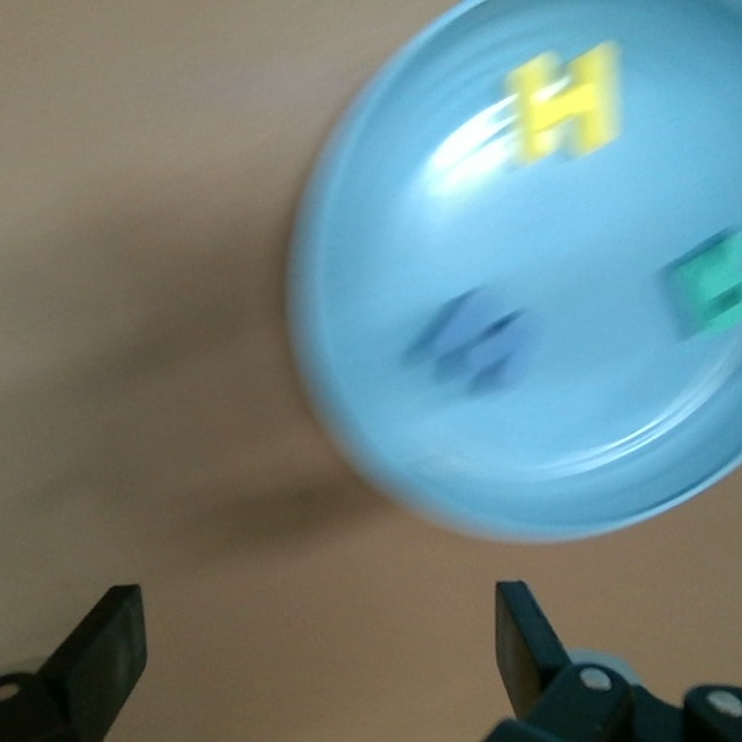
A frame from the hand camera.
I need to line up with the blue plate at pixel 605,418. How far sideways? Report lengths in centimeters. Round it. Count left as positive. -11
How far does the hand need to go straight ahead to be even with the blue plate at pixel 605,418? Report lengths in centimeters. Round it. 8
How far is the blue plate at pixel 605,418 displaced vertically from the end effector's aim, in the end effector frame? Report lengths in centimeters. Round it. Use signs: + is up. 3
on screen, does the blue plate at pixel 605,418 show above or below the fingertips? above
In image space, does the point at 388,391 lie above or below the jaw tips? above
